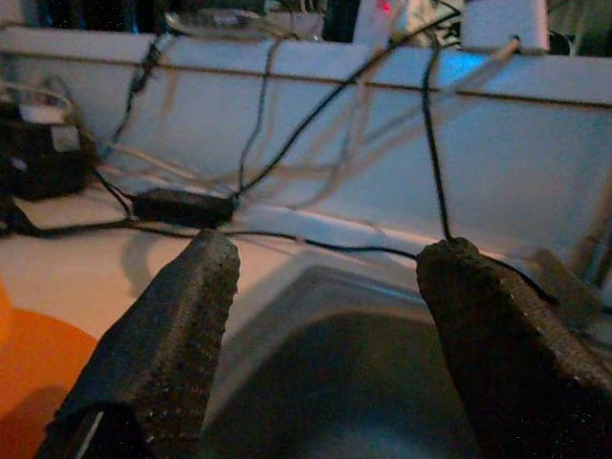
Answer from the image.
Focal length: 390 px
The range from the camera to the spot at (196, 345) is 67 mm.
Taking depth into account, the spot at (196, 345) and the spot at (302, 268) are 356 mm apart.
The estimated distance from the spot at (98, 346) to the spot at (276, 90) is 421 mm.
The camera is separated from the spot at (398, 116) by 403 mm.
